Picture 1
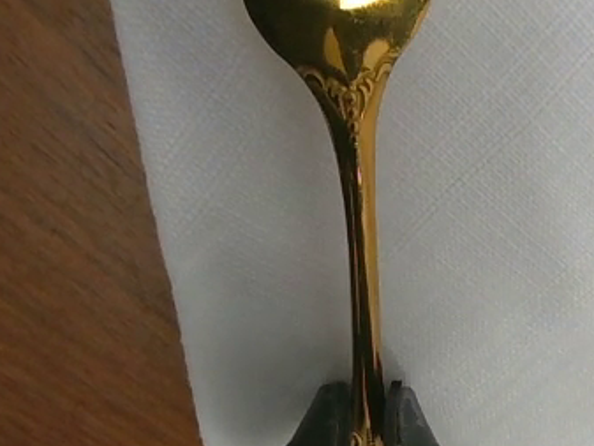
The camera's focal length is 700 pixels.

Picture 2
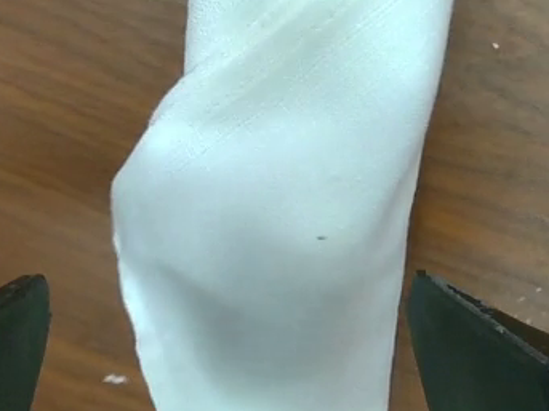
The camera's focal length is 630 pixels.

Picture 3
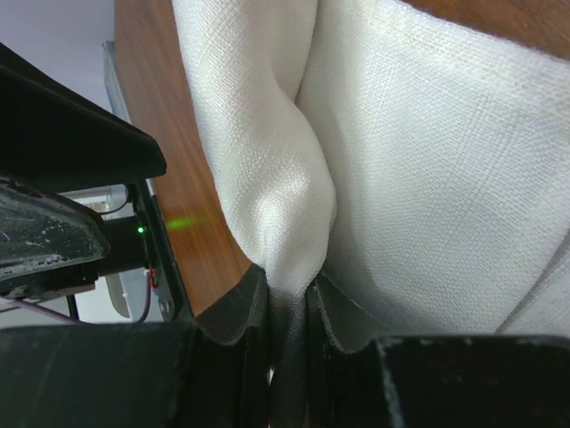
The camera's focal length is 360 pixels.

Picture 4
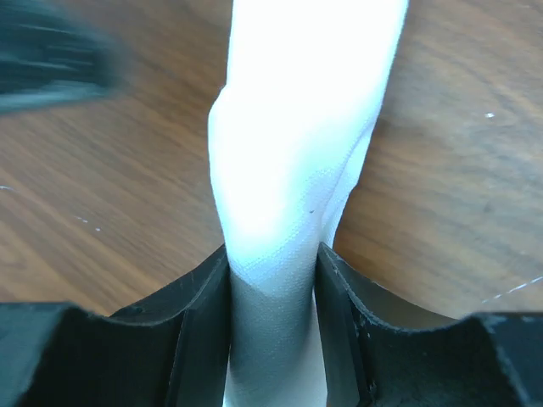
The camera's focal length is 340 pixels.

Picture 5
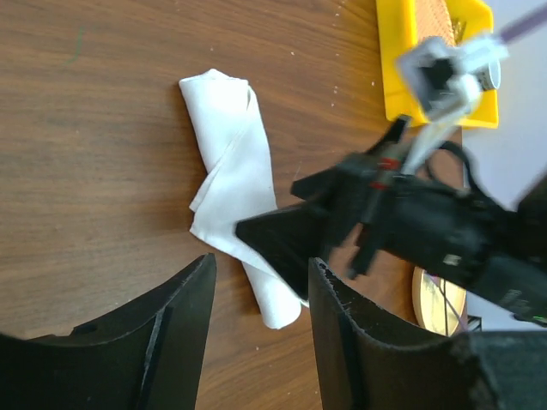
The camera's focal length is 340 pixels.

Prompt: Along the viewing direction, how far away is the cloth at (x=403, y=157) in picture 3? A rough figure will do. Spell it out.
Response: Ten centimetres

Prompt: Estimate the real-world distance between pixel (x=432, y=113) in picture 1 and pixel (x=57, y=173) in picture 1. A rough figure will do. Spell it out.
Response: Six centimetres

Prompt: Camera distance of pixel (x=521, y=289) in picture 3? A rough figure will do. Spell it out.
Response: Eight centimetres

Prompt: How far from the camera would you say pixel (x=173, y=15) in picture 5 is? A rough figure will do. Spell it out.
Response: Thirty centimetres

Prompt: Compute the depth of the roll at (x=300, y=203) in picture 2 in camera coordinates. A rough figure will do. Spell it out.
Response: Sixteen centimetres

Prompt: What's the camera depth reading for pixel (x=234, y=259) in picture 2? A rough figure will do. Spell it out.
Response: Seventeen centimetres

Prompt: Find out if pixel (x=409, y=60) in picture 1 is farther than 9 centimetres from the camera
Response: Yep

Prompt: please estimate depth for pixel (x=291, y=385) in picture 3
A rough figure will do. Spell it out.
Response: Eleven centimetres

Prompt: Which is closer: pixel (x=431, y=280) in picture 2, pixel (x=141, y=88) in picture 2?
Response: Pixel (x=431, y=280) in picture 2

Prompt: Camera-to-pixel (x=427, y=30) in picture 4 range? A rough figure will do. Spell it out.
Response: Thirteen centimetres

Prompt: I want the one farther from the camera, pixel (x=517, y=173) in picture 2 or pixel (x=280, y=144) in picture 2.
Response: Pixel (x=517, y=173) in picture 2

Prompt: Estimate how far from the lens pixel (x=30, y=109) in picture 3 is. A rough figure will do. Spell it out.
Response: Eleven centimetres

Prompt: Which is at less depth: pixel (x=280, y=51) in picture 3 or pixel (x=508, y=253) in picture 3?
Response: Pixel (x=508, y=253) in picture 3

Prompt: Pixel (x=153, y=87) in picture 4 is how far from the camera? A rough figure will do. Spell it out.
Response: Seventeen centimetres

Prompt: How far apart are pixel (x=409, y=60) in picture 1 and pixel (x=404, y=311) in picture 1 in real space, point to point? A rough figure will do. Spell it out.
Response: Five centimetres

